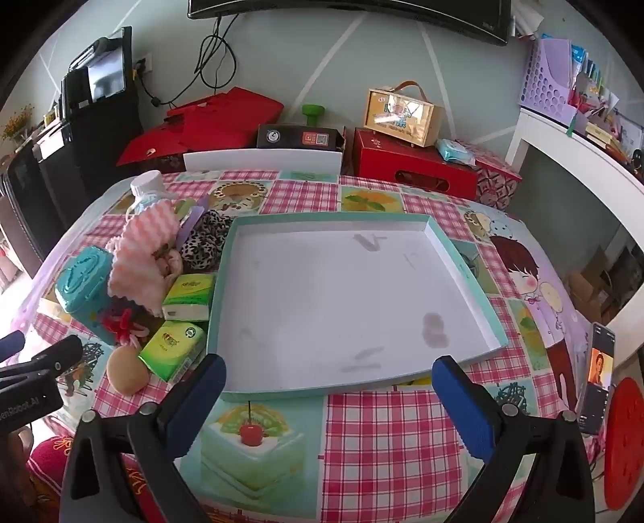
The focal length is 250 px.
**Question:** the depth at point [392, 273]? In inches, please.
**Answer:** Close to 11.8 inches.

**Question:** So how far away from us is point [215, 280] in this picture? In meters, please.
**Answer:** Depth: 0.249 meters.

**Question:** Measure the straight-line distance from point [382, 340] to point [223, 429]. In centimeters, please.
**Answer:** About 16.9 centimeters apart.

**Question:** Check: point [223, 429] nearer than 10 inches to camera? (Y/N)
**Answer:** Y

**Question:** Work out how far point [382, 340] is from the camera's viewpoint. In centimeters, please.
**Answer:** Depth: 23.6 centimeters.

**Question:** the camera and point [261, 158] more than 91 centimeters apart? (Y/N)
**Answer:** N

